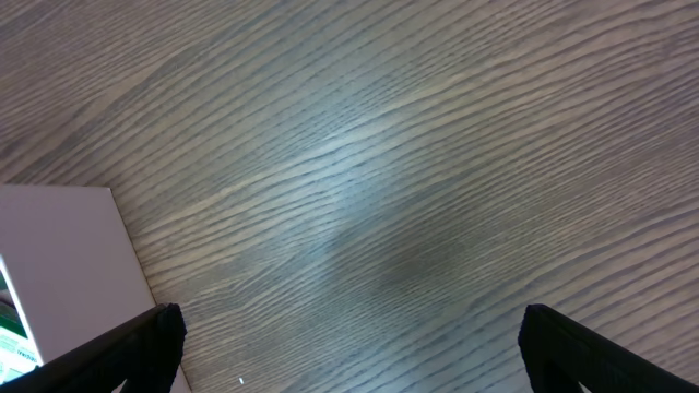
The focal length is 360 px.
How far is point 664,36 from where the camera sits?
0.268m

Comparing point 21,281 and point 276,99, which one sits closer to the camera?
point 21,281

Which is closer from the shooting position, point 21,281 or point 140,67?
point 21,281

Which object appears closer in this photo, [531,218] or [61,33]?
[531,218]

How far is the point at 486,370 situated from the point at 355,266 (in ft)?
0.431

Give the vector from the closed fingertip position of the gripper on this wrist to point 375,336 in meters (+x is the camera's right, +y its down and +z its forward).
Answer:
(0.023, 0.079, 0.188)

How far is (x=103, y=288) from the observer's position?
248 mm

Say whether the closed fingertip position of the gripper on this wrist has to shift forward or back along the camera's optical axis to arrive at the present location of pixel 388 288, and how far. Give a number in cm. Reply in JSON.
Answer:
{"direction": "forward", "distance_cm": 18.7}

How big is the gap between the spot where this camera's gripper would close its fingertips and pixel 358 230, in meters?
0.189

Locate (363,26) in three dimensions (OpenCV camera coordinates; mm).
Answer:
(13, -135, 283)

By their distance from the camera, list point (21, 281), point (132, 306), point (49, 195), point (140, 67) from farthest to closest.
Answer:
point (140, 67) > point (132, 306) > point (49, 195) > point (21, 281)

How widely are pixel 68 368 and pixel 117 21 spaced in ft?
1.083

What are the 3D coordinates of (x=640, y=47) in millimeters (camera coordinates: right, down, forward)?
(226, -113, 270)

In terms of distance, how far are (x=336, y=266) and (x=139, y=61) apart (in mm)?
239

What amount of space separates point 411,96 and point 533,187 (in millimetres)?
119

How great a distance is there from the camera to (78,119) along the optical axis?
0.300m

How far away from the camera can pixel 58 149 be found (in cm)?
30.1

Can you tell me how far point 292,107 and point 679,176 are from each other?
0.999ft

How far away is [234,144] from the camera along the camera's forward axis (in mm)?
290

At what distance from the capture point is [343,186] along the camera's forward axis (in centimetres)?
28.4

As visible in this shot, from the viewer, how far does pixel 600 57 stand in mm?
271

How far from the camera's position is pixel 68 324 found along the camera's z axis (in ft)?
0.694

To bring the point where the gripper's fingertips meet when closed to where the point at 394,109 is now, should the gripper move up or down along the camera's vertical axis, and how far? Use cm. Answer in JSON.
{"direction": "up", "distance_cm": 10.3}

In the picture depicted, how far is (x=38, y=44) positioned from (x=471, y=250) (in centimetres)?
40.3

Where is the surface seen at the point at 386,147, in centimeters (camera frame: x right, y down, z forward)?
(3.2, -3.7, 28.2)

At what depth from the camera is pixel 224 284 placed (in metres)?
0.291

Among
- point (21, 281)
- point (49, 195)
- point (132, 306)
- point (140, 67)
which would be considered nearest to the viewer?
point (21, 281)
